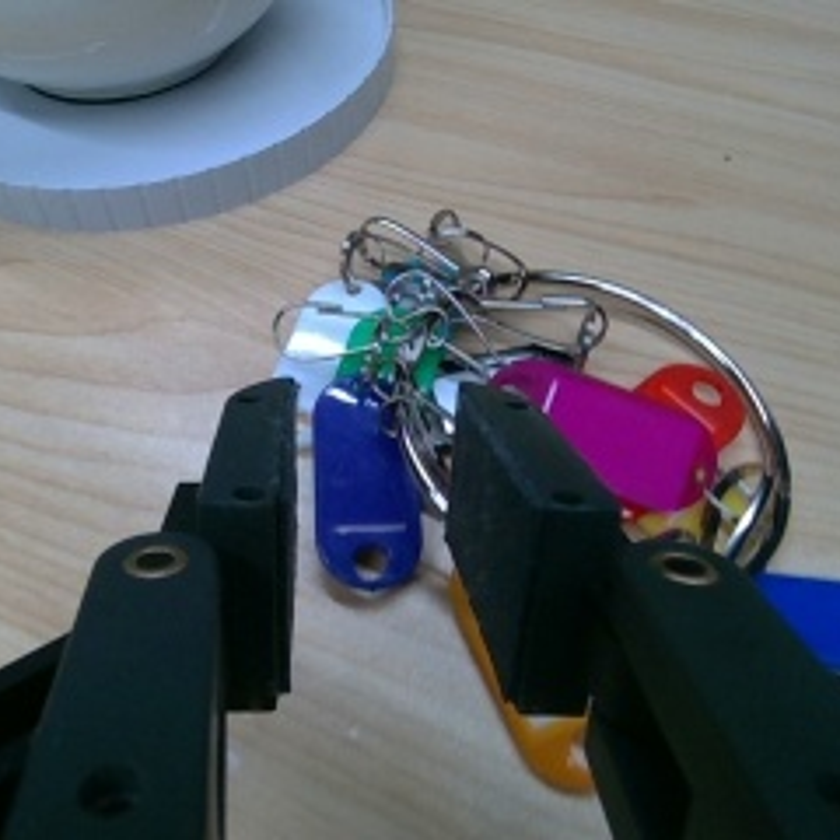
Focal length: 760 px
Numbering them 1 and 2 from the right in this photo, which gets number 1, the blue tag near (369, 509) or the magenta tag near (642, 442)?

the magenta tag

If the arm must stay on the far side of the magenta tag near (642, 442) from the blue tag near (369, 509), which side of the magenta tag near (642, 442) should it be on, left or right?

right

